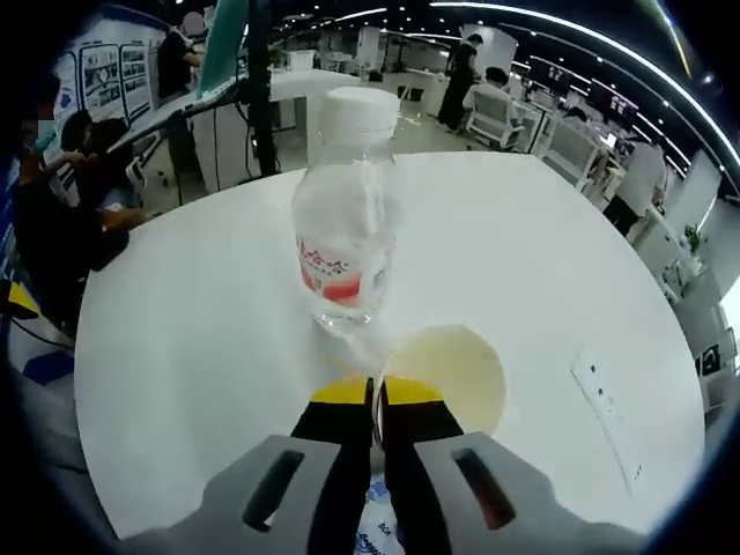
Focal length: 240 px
**Is pixel x=557, y=147 less than 3 ft from the camera? Return a boolean.**
False

**Work out how far pixel x=495, y=89 is from the camera's viewpoint. Roughly is fine.**
5 ft

**depth check: pixel x=216, y=382 beyond pixel x=297, y=106? Return a boolean.**
False

**Compute the depth of pixel x=556, y=264 in camera coordinates. Roughly is fine.**
1 ft

